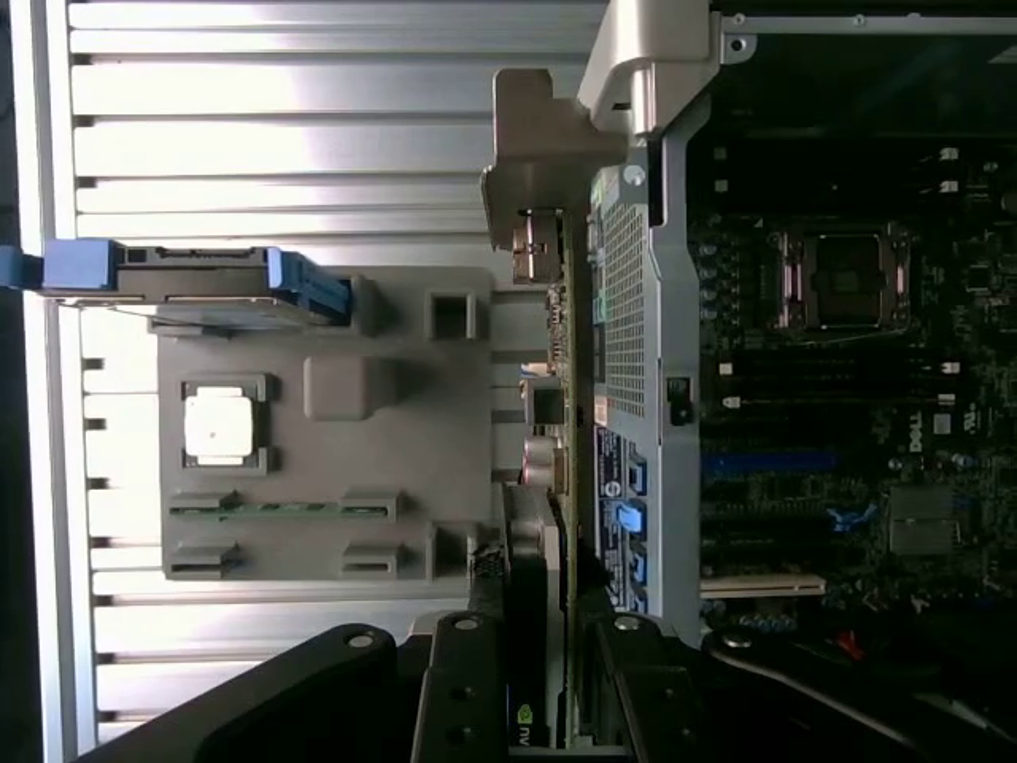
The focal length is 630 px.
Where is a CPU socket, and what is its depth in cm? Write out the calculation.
Location: (842, 271)
Edge pixels: (781, 277), (908, 277)
Apparent span = 908 - 781 = 127 px
Actual span ≈ 8.6 cm
Distance from the camera = focal length · actual span / apparent span = 630 · 8.6 / 127 = 42.7 cm
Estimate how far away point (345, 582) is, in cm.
42.2
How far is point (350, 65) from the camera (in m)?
0.413
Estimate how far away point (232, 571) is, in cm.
41.0
